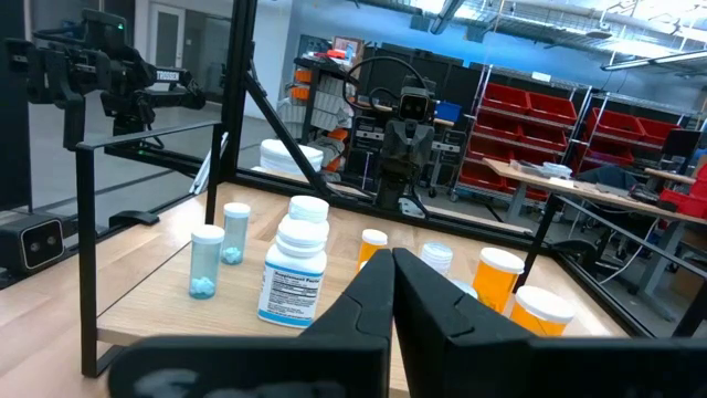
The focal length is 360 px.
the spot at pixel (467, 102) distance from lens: 14 ft
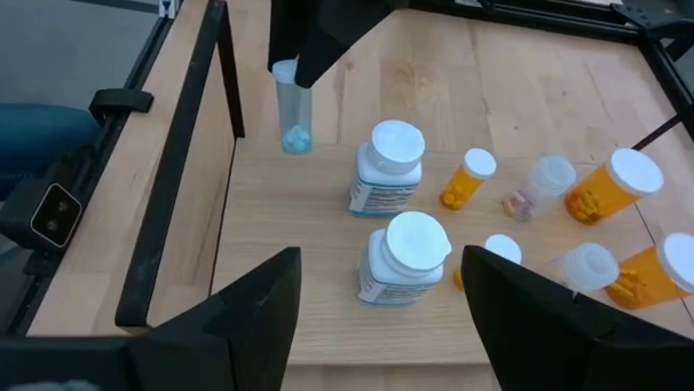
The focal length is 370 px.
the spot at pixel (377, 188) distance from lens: 1 ft
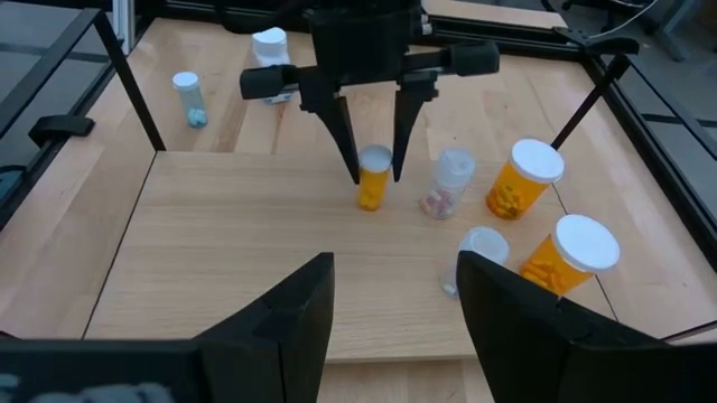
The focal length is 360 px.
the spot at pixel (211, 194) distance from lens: 1 ft
